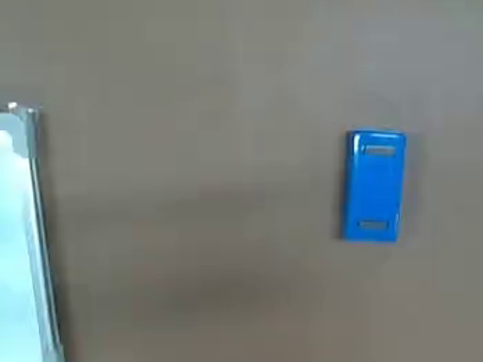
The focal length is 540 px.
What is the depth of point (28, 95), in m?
0.536
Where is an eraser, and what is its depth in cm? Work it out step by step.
Pixel: (375, 183)
Endpoints: (369, 242), (376, 131)
Size in the image = sqrt((376 - 369)**2 + (242 - 131)**2) = 111 px
Physical size ~ 10.8 cm
Depth = focal length * physical size / size in the image = 540 * 10.8 / 111 = 52.5 cm
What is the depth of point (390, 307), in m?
0.578
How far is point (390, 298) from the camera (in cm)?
57.6
